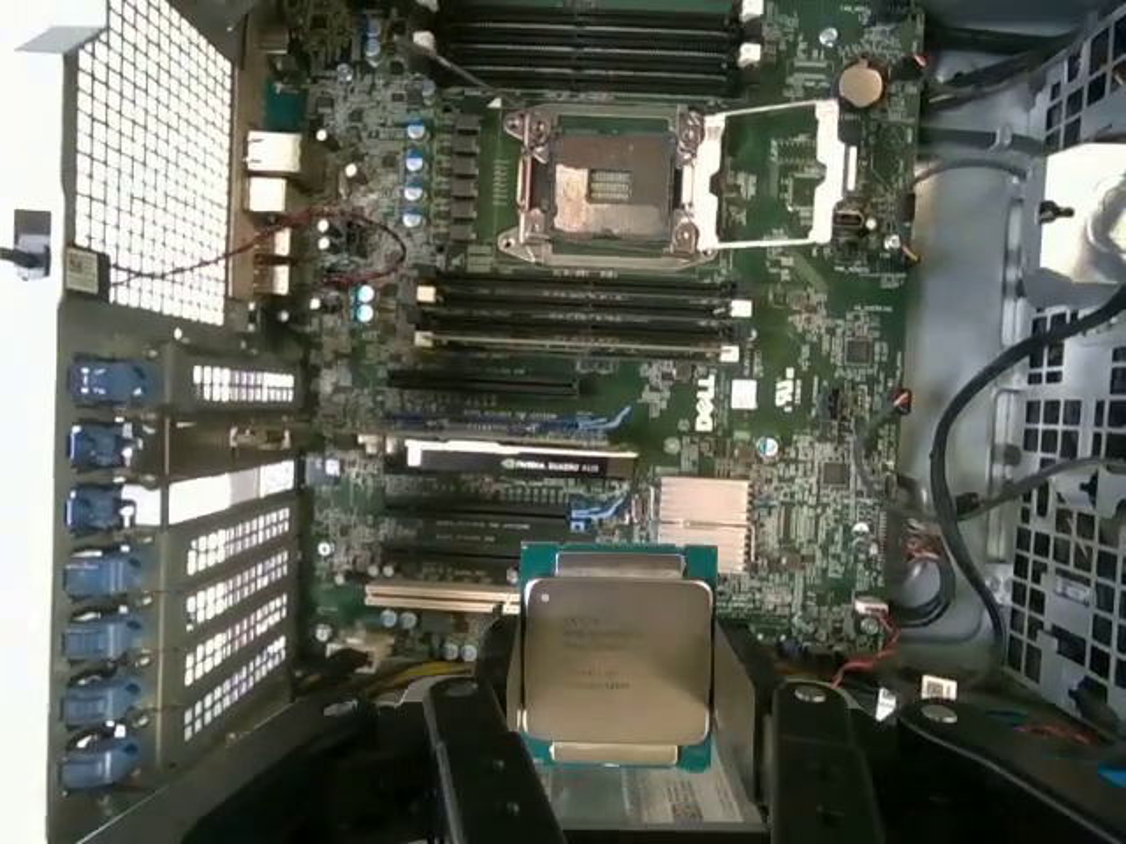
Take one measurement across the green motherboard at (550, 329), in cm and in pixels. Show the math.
True size ≈ 28.4 cm
Opposite edges: (307, 329), (903, 329)
Size in pixels = 903 − 307 = 596 px
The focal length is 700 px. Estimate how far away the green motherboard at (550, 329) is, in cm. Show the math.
Distance = focal length × true size ÷ size in pixels = 700 × 28.4 ÷ 596 = 33.4 cm
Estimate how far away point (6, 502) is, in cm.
18.7
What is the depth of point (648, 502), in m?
0.332
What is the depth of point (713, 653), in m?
0.160
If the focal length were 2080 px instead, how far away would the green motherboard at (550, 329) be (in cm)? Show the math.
Distance = focal length × true size ÷ size in pixels = 2080 × 28.4 ÷ 596 = 99.1 cm
